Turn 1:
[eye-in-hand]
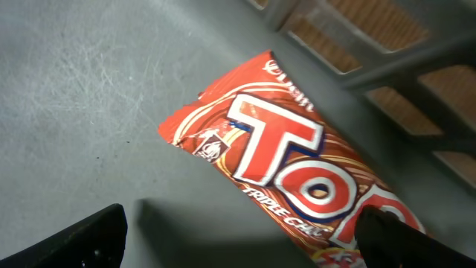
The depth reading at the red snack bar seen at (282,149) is 3.6 inches.
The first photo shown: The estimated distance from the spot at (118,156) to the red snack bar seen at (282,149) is 2.8 inches.
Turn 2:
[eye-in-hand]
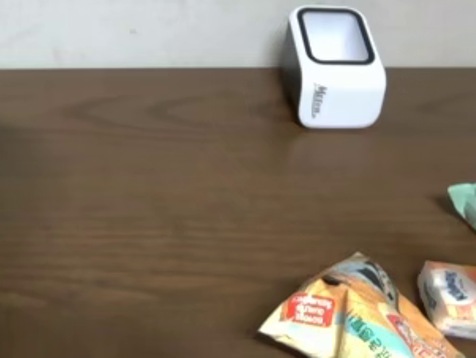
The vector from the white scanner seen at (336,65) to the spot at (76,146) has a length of 10.3 inches.
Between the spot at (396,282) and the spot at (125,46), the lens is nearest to the spot at (396,282).
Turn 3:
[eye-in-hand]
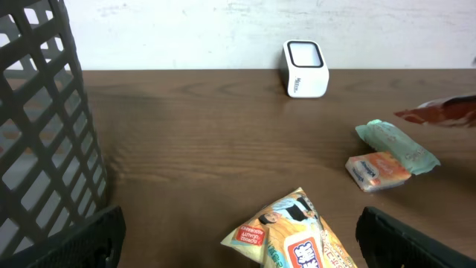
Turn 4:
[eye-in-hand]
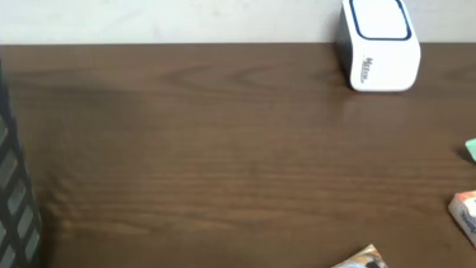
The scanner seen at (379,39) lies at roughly 19.2 inches from the camera.
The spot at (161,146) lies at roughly 16.9 inches from the camera.
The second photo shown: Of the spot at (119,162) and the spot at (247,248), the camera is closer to the spot at (247,248).
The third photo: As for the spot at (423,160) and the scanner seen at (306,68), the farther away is the scanner seen at (306,68).
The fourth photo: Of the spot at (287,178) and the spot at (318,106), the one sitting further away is the spot at (318,106).
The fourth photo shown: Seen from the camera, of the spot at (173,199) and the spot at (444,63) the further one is the spot at (444,63).
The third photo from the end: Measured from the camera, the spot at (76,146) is 18.7 inches away.
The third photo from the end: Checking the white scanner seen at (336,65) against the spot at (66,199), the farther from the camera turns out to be the white scanner seen at (336,65).
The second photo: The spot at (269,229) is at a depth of 16.4 inches.
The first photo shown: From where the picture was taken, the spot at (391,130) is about 4.1 inches away.
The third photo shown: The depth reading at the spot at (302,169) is 14.8 inches.
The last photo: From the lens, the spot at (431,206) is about 14.7 inches away.
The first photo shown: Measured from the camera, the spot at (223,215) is 4.4 inches away.
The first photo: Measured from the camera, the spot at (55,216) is 4.2 inches away.
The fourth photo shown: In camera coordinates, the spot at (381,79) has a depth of 19.7 inches.
